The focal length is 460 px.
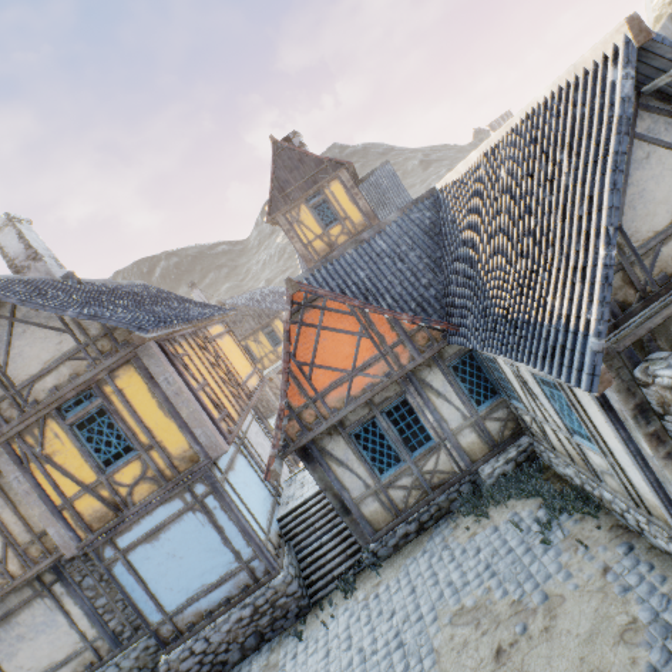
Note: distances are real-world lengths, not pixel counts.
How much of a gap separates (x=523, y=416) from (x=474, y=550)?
289 cm

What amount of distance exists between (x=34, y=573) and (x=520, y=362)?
12.2m

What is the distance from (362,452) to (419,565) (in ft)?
8.28

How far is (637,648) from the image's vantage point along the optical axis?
5.79 m

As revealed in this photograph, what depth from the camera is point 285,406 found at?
30.2 ft

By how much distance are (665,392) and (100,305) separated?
11191 millimetres

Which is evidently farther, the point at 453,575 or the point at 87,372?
the point at 87,372

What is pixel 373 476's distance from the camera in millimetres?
10598

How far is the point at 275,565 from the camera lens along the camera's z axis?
1096 centimetres

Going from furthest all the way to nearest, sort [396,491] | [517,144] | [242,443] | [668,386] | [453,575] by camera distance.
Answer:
[242,443], [396,491], [453,575], [517,144], [668,386]

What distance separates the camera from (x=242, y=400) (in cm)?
1393

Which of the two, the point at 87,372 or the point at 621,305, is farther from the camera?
the point at 87,372

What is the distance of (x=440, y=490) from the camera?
10.7 meters

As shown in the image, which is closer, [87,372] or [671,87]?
[671,87]

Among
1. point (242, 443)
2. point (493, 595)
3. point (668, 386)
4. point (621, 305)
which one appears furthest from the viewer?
point (242, 443)

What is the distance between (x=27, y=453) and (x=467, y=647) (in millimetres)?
9474

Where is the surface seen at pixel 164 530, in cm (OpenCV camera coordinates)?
(-373, 422, 1079)

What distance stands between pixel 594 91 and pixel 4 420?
12.3 metres

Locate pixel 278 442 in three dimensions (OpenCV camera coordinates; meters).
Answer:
(-1.08, 2.02, 9.23)

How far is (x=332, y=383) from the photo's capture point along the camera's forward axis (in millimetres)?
9843

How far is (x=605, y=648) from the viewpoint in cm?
604

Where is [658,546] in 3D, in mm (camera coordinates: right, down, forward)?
(4663, 2990, 6545)

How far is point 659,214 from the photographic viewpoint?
5363 millimetres
